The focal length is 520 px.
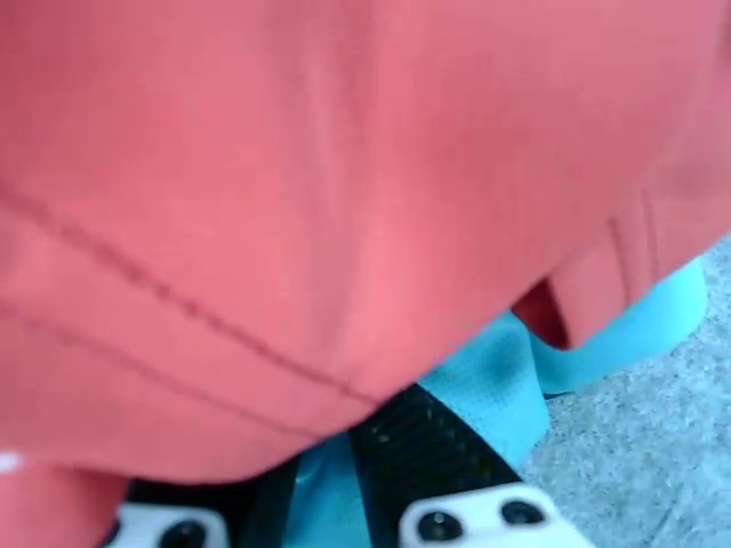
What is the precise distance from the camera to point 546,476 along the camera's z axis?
0.170 m

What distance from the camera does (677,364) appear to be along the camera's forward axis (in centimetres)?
17.3

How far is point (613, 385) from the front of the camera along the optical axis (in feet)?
0.566

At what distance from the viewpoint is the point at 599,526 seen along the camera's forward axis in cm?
17.0

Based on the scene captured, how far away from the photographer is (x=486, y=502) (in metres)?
0.077

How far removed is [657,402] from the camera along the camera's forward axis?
0.173 m

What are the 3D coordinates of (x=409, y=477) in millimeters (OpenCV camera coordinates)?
(9, 34, 85)

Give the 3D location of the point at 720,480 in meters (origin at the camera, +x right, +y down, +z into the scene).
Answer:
(0.123, 0.071, 0.172)

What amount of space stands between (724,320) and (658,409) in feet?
0.117

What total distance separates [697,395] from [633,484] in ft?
0.119

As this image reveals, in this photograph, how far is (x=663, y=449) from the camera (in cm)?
17.4

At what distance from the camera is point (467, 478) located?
8.3 cm

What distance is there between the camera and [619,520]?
0.171 meters

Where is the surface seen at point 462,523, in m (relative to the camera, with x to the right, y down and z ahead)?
(0.016, 0.036, 0.073)

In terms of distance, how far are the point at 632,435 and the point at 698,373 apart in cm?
3.0
